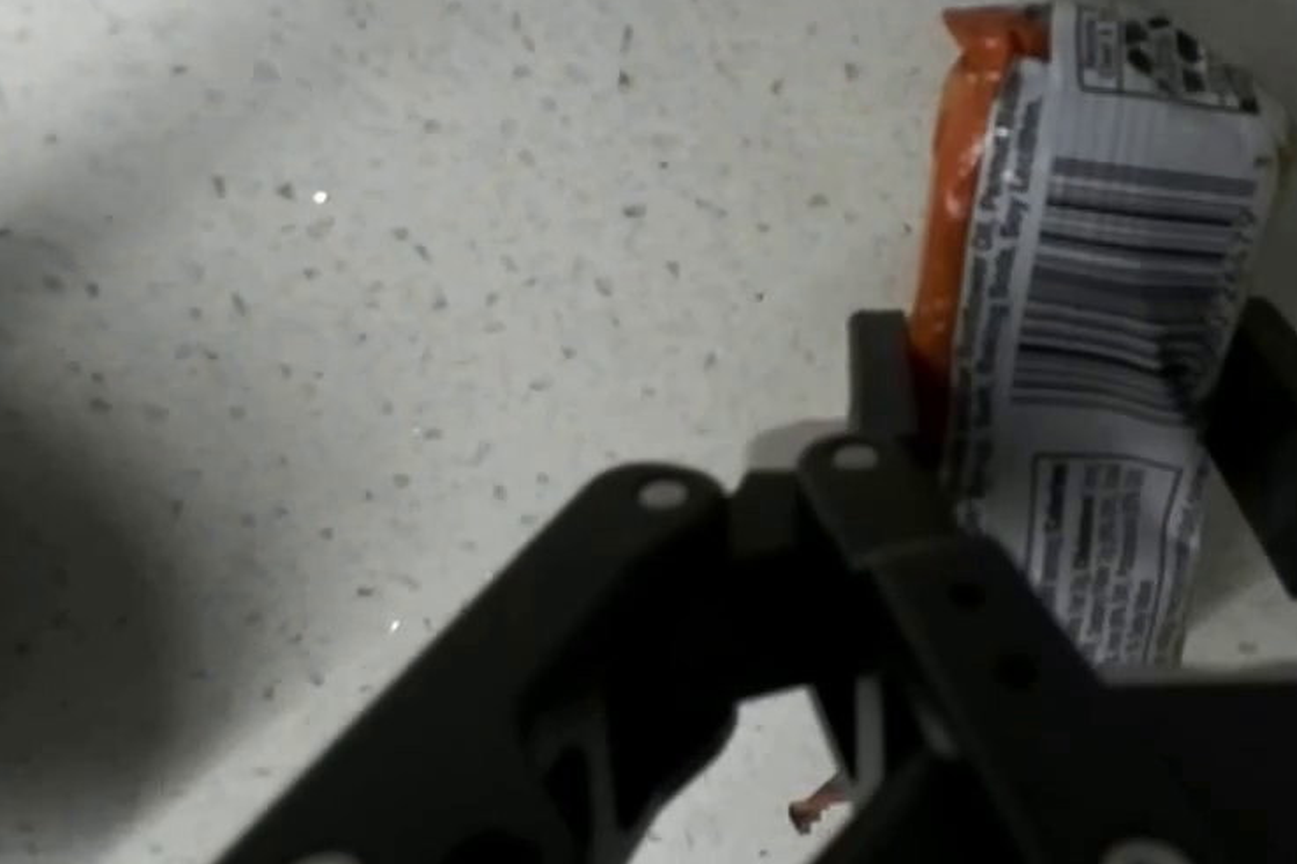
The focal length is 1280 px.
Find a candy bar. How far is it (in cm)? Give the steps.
Pixel: (1107, 305)
Endpoints: (910, 312), (1228, 350)
Size in the image = sqrt((1228 - 910)^2 + (350 - 312)^2) = 320 px
Actual size: about 3.8 cm
Distance = focal length * actual size / size in the image = 1280 * 3.8 / 320 = 15.2 cm
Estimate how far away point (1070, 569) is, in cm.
15.8
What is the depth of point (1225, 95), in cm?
14.3
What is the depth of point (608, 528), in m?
0.112
